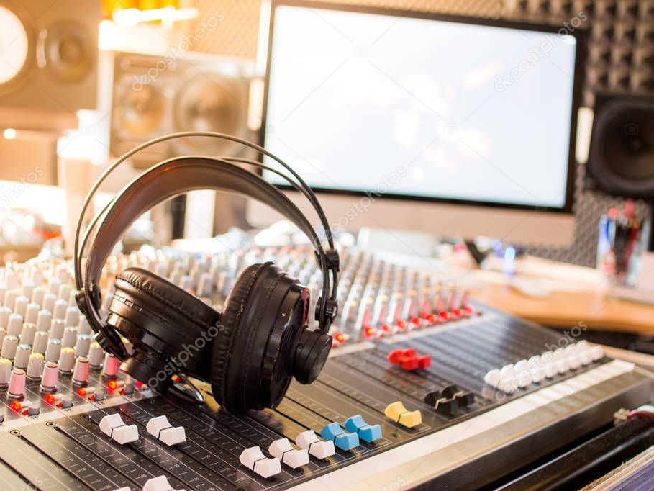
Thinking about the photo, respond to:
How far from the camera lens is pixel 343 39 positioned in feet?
5.01

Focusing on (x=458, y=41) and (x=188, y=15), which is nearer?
(x=458, y=41)

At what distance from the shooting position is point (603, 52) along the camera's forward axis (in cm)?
297

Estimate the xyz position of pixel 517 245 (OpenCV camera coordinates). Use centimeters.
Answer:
(59, 0, 224)

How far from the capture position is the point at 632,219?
201 centimetres

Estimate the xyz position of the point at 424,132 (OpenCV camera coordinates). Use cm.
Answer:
(22, -25, 160)

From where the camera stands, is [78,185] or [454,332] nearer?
[454,332]

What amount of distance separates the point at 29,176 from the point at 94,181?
0.67ft

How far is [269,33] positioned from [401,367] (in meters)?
0.84

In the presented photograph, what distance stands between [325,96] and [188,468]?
3.45 ft

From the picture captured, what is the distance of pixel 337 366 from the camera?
0.92 meters

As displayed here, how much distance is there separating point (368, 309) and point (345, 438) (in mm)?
396

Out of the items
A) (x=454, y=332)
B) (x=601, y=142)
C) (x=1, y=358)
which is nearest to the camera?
(x=1, y=358)

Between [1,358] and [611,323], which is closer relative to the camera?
[1,358]

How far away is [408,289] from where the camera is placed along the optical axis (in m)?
1.22

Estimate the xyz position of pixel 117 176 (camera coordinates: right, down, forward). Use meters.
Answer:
(-0.51, -0.17, 1.75)

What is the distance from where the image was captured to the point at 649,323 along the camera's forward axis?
166cm

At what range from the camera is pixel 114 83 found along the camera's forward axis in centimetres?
157

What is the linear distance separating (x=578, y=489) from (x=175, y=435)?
41 cm

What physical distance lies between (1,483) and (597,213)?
2.79 meters

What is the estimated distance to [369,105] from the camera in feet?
5.12

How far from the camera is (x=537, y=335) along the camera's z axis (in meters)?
1.17

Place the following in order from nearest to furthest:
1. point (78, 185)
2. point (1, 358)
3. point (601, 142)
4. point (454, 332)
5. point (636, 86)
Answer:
point (1, 358)
point (454, 332)
point (78, 185)
point (601, 142)
point (636, 86)
